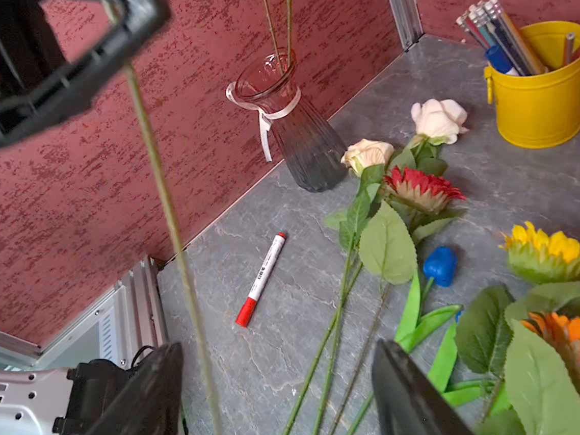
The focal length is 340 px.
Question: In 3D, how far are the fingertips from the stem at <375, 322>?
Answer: 368 mm

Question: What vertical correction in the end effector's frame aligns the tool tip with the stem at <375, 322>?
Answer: down: 255 mm

